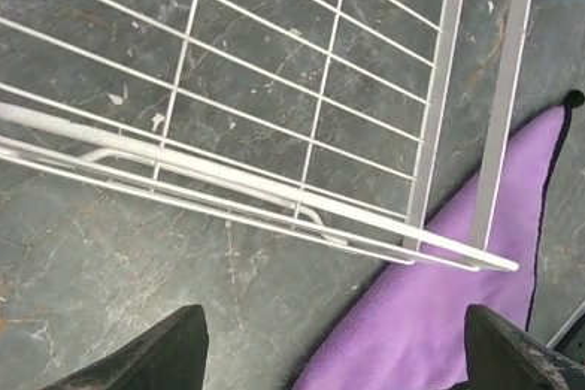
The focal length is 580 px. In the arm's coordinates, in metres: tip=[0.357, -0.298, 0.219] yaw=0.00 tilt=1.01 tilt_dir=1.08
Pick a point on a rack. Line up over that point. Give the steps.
Rack: at (205, 48)
Spot straight below the gripper: (104, 261)
Gap right in the image ≈ 0.051 m
Gap up in the image ≈ 0.118 m
Image right, in the arm's axes = (cos(yaw), sin(yaw)) = (cos(0.00), sin(0.00)) = (1.000, 0.000)
Image up, in the arm's axes = (-sin(yaw), cos(yaw)) = (0.000, 1.000)
Move = gap right × image right + gap up × image up = 0.051 × (1.000, 0.000) + 0.118 × (0.000, 1.000) = (0.051, 0.118) m
Target = tip + move = (0.357, -0.298) + (0.051, 0.118) = (0.408, -0.180) m
Distance to move = √(0.051² + 0.118²) = 0.129 m
Lined up already (within 0.02 m)? 0.129 ≥ 0.02, so no
